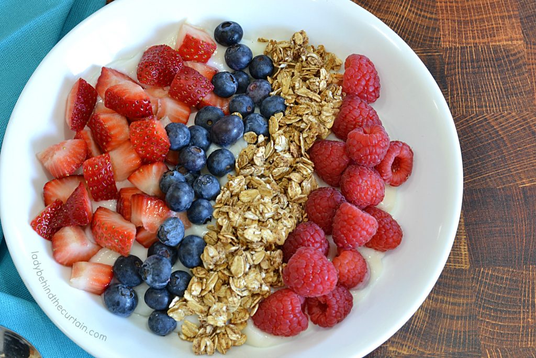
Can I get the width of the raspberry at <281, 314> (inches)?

0.9 in

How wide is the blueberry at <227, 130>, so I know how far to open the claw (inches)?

0.6 in

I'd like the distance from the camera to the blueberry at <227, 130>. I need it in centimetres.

32.7 cm

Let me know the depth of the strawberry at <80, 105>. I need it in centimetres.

33.5 cm

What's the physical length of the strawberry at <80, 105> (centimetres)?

2.3 cm

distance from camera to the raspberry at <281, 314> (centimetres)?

30.7 cm

